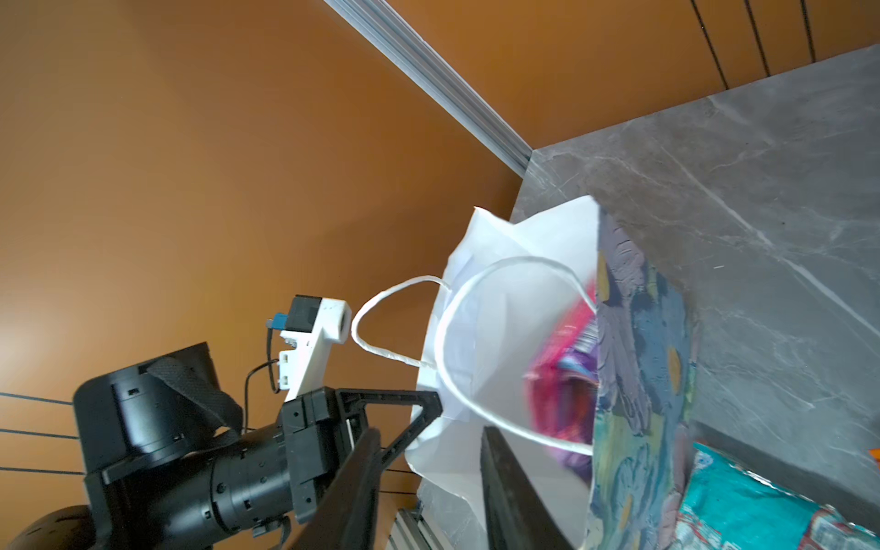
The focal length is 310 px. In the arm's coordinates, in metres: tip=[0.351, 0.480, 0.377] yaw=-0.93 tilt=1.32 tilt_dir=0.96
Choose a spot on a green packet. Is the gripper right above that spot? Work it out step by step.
Green packet: at (738, 512)
Where the gripper would land: (743, 514)
Offset right in the image ≈ -0.003 m
Offset up in the image ≈ 0.002 m
Image right, in the arm's axes = (cos(yaw), sin(yaw)) = (cos(-0.93), sin(-0.93)) = (0.598, -0.802)
Image up, in the arm's axes = (-sin(yaw), cos(yaw)) = (0.802, 0.598)
Move = offset right · image right + offset up · image up = -0.003 · (0.598, -0.802) + 0.002 · (0.802, 0.598) = (0.000, 0.004) m
New position = tip + move = (0.351, 0.480) + (0.000, 0.004) = (0.351, 0.484) m
Distance to move = √(0.000² + 0.004²) = 0.004 m
Lined up (within 0.02 m)? 0.004 < 0.02, so yes
